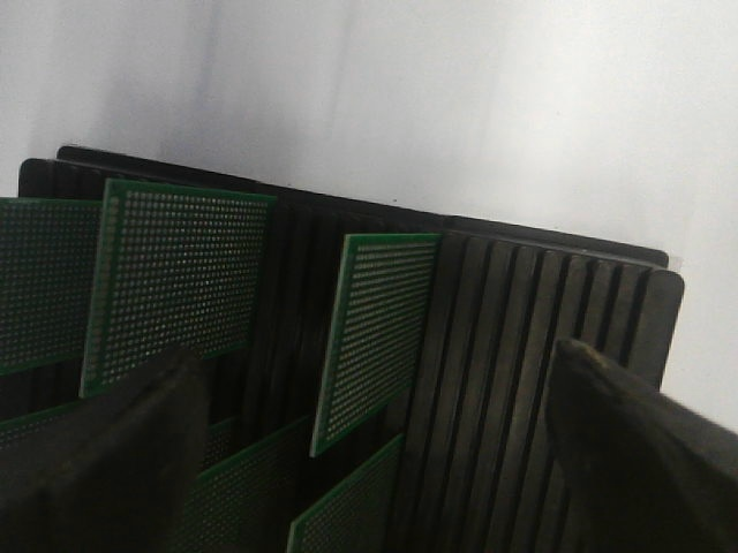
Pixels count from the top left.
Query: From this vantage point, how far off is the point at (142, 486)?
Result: It's about 8.1 cm away.
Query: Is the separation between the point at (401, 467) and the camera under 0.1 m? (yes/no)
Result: no
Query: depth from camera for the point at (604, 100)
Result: Depth: 24.2 cm.
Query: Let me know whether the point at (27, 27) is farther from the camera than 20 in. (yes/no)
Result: no
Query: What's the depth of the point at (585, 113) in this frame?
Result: The depth is 24.3 cm.
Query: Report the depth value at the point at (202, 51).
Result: Depth: 25.7 cm.
